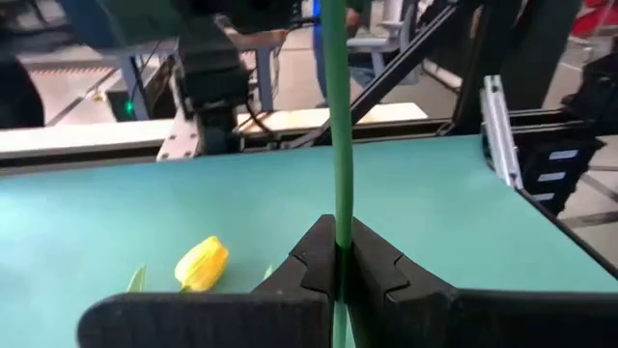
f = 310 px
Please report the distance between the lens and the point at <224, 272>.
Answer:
roughly 28.5 cm
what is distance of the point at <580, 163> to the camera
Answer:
roughly 50.3 cm
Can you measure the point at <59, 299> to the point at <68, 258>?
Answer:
roughly 4.9 cm
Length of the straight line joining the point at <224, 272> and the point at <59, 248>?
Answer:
roughly 17.6 cm
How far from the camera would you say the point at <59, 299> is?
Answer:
roughly 26.5 cm
